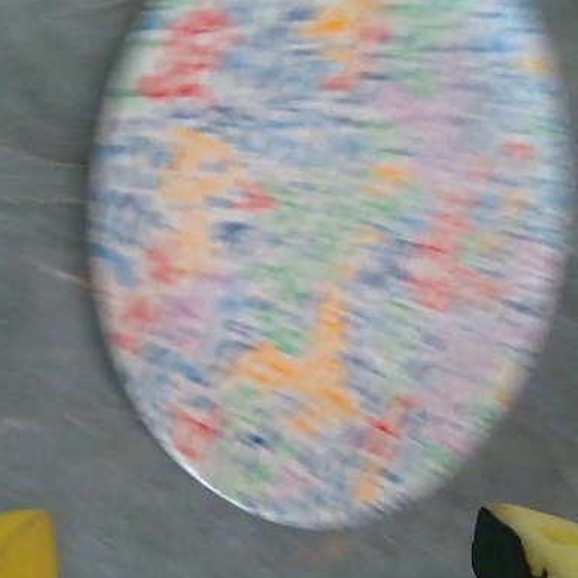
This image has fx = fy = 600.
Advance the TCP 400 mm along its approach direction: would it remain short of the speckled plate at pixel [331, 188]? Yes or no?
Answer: no
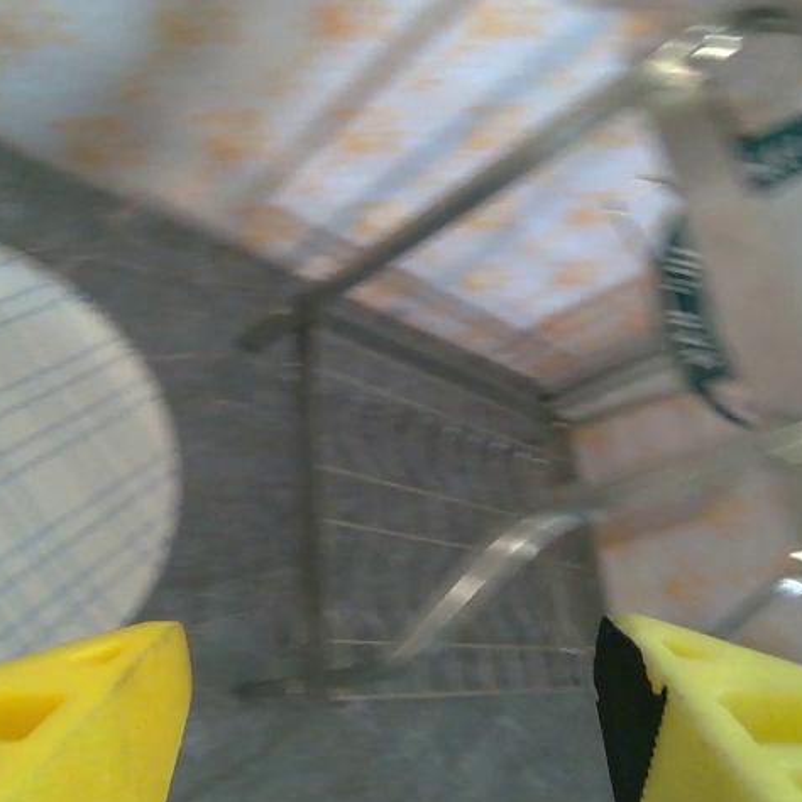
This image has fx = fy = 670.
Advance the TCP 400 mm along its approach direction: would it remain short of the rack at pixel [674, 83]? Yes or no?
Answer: no
